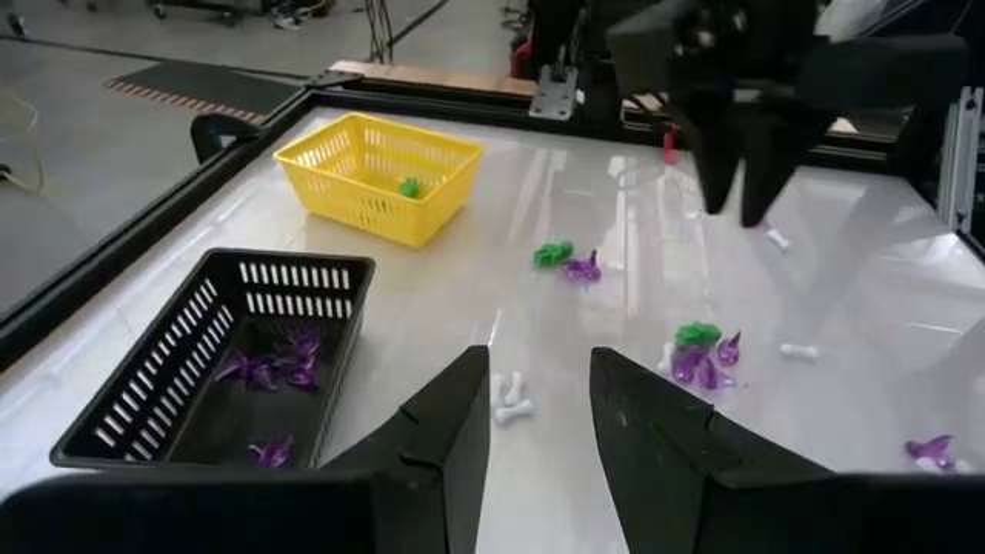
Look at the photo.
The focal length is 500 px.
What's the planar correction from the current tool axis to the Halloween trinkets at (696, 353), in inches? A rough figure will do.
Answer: In the end effector's frame, pointing the fingers straight at the Halloween trinkets at (696, 353) calls for a shift of 5 inches to the right and 4 inches down.
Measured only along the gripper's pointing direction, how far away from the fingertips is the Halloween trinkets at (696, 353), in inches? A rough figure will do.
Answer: About 8 inches, forward only.
